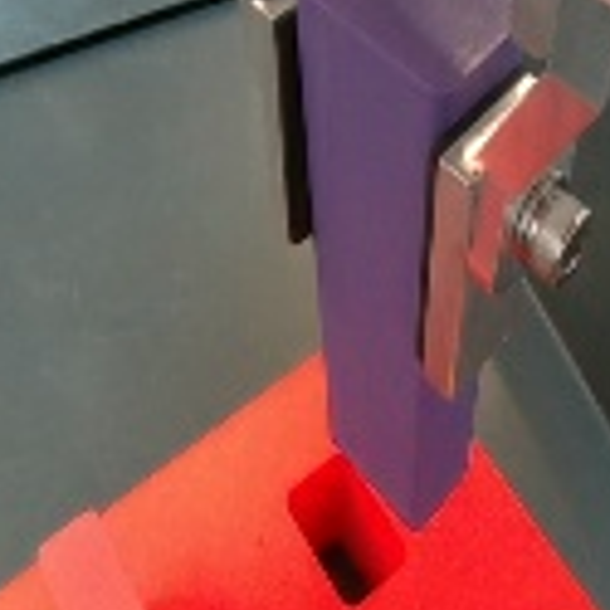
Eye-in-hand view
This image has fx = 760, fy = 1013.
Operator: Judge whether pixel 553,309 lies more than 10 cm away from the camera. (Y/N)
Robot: Y
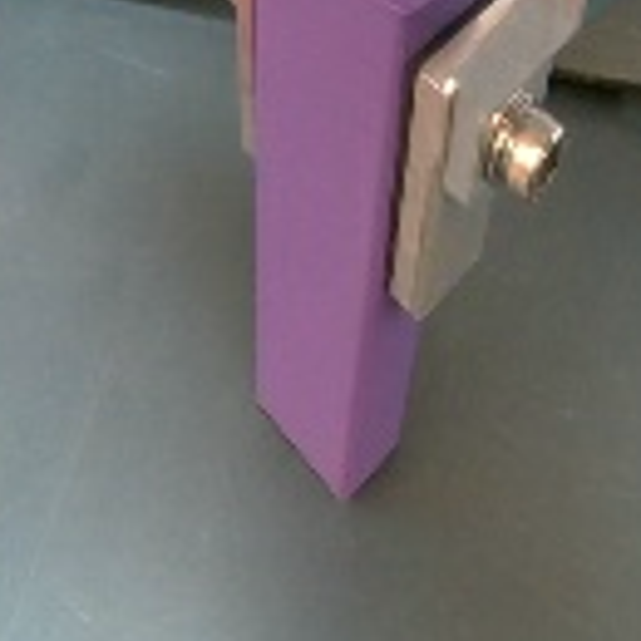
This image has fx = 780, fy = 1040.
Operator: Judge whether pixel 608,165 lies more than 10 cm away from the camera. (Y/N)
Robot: Y
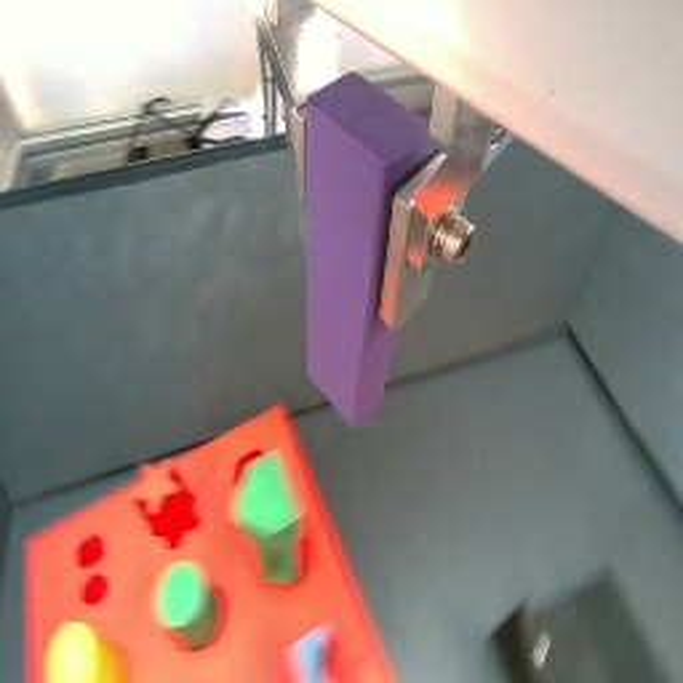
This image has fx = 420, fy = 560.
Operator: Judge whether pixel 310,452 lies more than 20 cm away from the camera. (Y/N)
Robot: Y
